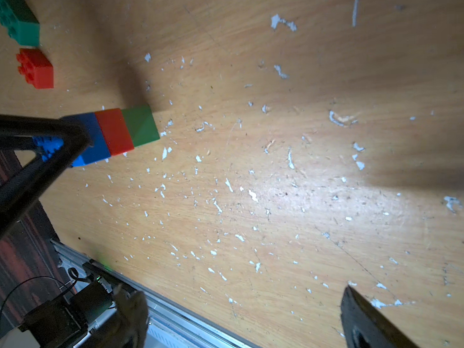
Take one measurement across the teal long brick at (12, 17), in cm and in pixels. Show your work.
Physical size ~ 3.7 cm
Opposite edges: (2, 25), (28, 7)
Size in pixels = sqrt((28 - 2)**2 + (25 - 7)**2) = 32 px
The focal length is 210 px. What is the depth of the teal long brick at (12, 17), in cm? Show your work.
Depth = focal length * physical size / size in pixels = 210 * 3.7 / 32 = 24.3 cm
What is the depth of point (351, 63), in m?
0.11
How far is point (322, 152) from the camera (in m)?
0.14
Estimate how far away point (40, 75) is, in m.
0.27
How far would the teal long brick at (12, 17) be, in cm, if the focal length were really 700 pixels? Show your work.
Depth = focal length * physical size / size in pixels = 700 * 3.7 / 32 = 80.9 cm
